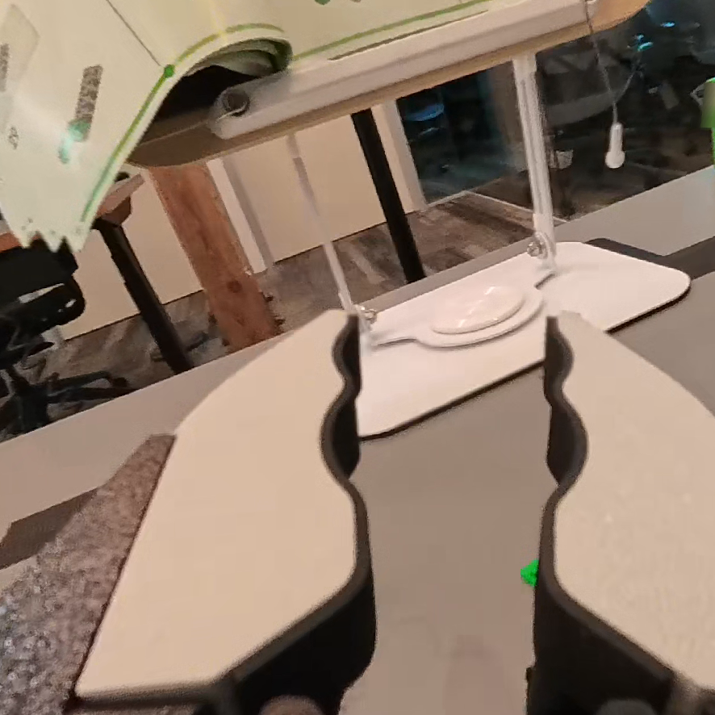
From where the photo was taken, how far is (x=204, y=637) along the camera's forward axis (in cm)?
6.9

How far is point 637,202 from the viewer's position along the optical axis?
1.725 ft

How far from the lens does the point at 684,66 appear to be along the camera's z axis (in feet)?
10.293

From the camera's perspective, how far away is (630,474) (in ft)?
0.269

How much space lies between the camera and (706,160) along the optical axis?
2888 mm

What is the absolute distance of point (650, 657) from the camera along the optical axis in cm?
6.1

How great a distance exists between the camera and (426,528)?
25.6 centimetres

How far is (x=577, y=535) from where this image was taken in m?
0.075

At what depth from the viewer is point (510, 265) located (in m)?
0.473
